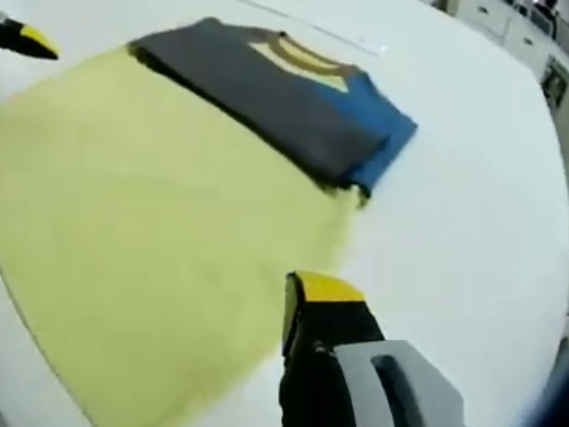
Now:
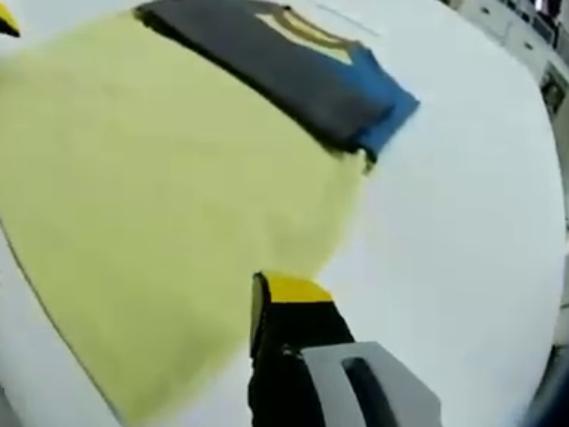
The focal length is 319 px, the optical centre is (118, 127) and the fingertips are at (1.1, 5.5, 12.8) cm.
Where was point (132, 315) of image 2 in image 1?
[127, 362]
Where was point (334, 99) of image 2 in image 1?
[328, 133]
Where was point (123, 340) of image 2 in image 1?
[119, 385]
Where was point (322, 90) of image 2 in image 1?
[316, 124]
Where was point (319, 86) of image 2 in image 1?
[313, 119]
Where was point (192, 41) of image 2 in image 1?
[185, 78]
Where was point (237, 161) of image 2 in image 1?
[229, 205]
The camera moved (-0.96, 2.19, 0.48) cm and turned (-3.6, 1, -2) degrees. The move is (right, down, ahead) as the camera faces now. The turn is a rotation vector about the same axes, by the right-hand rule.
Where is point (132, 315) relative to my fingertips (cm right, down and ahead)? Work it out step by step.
Match in image 1: (127, 362)
Lens distortion: too large to triangulate
Depth by eye ~ 14.7 cm
Right of the camera ~ 0.7 cm
Down from the camera ~ 9.9 cm
Offset = (right, down, depth) - fingertips = (0.7, 9.9, 14.7) - (1.1, 5.5, 12.8) = (-0.4, 4.4, 1.9) cm
Would the fingertips close on that exact spot? no
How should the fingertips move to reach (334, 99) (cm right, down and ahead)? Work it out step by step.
Match in image 1: (328, 133)
Lens distortion: too large to triangulate
Depth by eye ~ 24.0 cm
Right of the camera ~ 19.6 cm
Down from the camera ~ -2.5 cm
Offset = (right, down, depth) - fingertips = (19.6, -2.5, 24.0) - (1.1, 5.5, 12.8) = (18.5, -8.0, 11.2) cm
Would the fingertips close on that exact spot? no
